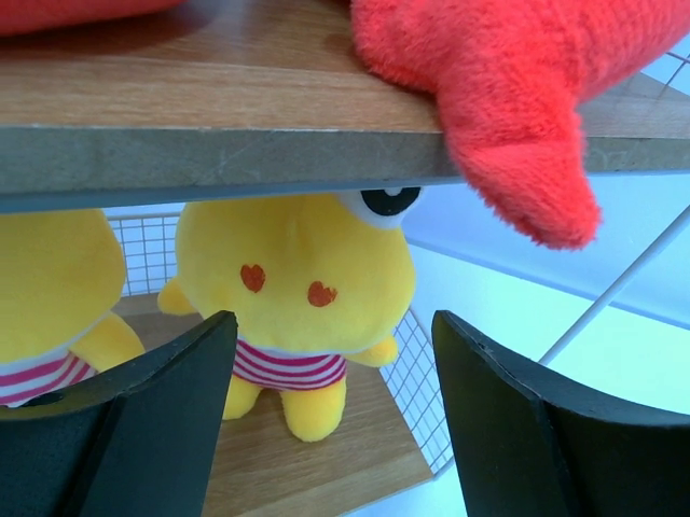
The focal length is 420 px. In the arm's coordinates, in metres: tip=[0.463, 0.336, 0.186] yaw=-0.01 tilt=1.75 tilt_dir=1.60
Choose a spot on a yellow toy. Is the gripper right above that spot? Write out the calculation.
Yellow toy: at (313, 269)
Where the gripper would land: (278, 492)
Offset right in the picture ≈ -0.009 m (measured in the arm's xy plane; from this camera angle, the point appears right of the landing spot)
Offset up in the picture ≈ 0.024 m
Picture right, in the arm's axes = (cos(yaw), sin(yaw)) = (cos(-0.01), sin(-0.01)) = (1.000, -0.010)
Picture up, in the arm's axes = (-sin(yaw), cos(yaw)) = (0.010, 1.000)
Move = offset right × picture right + offset up × picture up = -0.009 × (1.000, -0.010) + 0.024 × (0.010, 1.000) = (-0.009, 0.024) m
New position = tip + move = (0.463, 0.336) + (-0.009, 0.024) = (0.454, 0.360) m
Length of the move = √((-0.009)² + 0.024²) = 0.026 m
Lined up (within 0.02 m)? 0.026 ≥ 0.02, so no
